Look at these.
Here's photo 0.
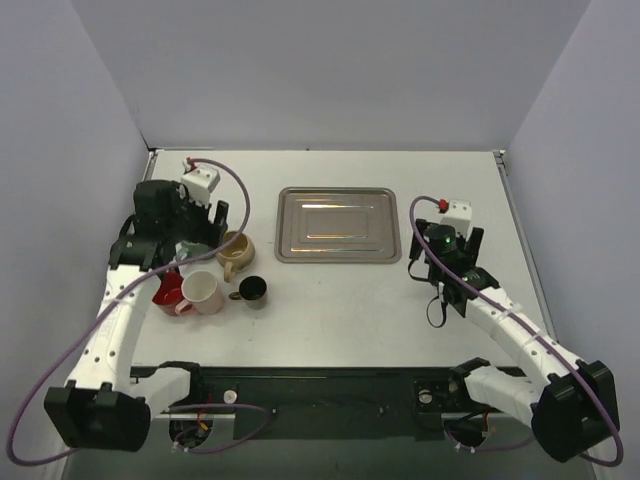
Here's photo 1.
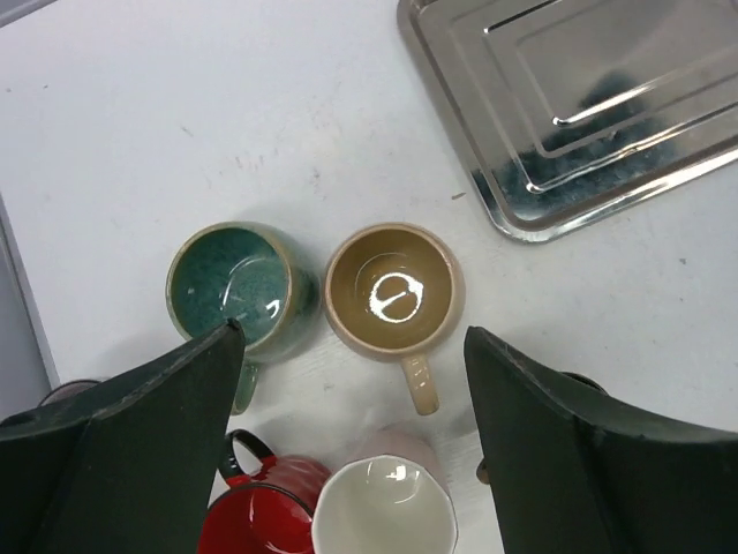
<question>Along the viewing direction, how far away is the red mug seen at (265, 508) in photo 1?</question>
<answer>It's about 35.4 cm away.</answer>
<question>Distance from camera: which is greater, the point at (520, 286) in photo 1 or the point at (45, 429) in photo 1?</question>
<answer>The point at (520, 286) in photo 1, by depth.</answer>
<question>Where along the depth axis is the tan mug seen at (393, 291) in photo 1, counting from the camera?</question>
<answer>Around 36.9 cm.</answer>
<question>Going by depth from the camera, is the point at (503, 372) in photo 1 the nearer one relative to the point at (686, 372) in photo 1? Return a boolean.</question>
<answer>true</answer>
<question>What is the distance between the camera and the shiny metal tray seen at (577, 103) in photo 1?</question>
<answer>38.2 cm, roughly.</answer>
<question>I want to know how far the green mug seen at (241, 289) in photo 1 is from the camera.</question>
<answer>Maybe 38.4 cm.</answer>
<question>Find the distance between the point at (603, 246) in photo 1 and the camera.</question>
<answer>Maybe 36.6 cm.</answer>
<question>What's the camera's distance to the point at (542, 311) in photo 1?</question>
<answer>Looks like 36.6 cm.</answer>
